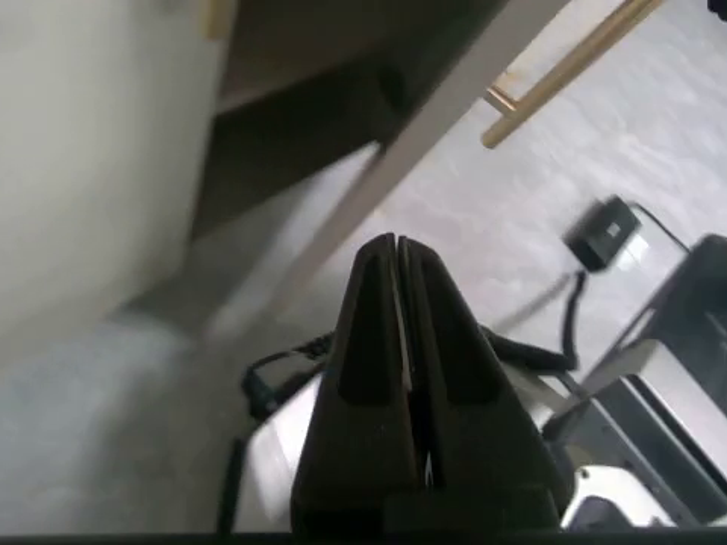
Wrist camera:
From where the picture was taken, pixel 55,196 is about 12.3 inches away.
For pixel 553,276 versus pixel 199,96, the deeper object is pixel 553,276.
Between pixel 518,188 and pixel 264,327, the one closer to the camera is pixel 264,327.
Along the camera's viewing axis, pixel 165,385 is 25.9 inches out.
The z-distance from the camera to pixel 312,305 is 31.3 inches.
